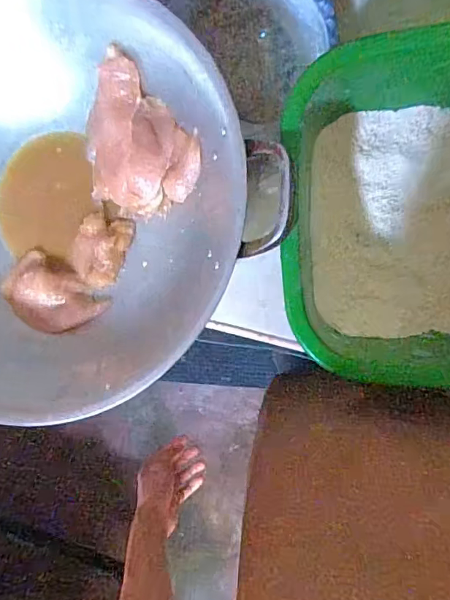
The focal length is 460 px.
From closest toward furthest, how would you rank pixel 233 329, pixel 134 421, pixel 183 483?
pixel 233 329, pixel 183 483, pixel 134 421

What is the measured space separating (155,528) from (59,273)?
13.69 inches

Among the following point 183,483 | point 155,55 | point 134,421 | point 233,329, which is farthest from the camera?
point 134,421

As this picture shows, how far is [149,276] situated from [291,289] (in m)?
0.176

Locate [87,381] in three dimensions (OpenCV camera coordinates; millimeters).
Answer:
(-144, 85, 482)

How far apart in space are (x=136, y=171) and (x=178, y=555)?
1256 millimetres

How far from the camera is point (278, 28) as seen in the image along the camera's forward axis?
1.651 ft

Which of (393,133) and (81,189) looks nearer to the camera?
(393,133)

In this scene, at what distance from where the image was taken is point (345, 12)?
1.750 feet

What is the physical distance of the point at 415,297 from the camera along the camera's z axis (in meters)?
0.507

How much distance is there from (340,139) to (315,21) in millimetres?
127

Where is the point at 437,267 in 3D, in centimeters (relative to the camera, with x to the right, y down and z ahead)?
(23.4, -3.6, 50.5)

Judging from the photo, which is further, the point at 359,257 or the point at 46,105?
the point at 46,105

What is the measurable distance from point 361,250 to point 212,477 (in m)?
1.113

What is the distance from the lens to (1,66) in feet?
1.722

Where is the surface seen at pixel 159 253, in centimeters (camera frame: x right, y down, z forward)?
(-7.5, -5.3, 52.5)

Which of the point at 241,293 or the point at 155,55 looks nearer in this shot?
the point at 155,55

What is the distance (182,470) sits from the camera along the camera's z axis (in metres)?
0.707

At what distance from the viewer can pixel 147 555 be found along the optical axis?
1.882ft

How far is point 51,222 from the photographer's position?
553 millimetres

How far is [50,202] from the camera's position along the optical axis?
0.551 m

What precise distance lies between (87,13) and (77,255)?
25.4 centimetres

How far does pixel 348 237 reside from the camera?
51.3 cm
